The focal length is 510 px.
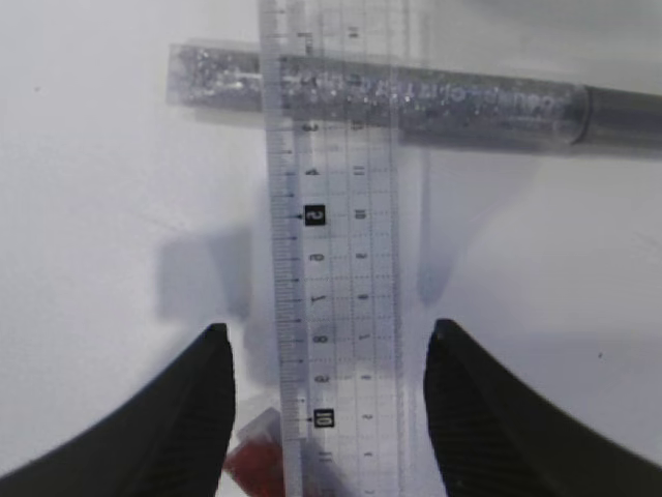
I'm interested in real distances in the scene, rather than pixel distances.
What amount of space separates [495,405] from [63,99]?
0.393 feet

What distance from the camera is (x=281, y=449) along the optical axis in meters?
0.135

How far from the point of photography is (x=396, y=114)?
11.7cm

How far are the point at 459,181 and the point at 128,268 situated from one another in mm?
89

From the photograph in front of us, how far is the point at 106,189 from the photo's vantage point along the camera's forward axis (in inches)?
5.14

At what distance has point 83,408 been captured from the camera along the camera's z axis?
0.139 m

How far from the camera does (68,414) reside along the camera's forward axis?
0.139 meters

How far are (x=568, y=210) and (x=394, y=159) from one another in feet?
0.164

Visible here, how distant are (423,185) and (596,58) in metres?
0.053

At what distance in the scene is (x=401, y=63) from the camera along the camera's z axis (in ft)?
0.415

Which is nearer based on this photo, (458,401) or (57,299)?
(458,401)

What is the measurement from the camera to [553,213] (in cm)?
13.3

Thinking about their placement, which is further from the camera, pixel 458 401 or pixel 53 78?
pixel 53 78

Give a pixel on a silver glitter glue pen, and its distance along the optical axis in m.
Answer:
(392, 98), 0.116 m

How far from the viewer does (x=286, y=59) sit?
4.52 inches

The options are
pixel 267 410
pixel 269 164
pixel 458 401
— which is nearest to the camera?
pixel 458 401

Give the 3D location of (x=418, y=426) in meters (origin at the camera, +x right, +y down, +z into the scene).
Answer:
(0.023, 0.054, 0.141)

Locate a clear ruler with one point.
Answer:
(336, 237)

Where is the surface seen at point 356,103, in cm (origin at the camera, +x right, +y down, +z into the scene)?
(0.5, -2.9, 11.6)
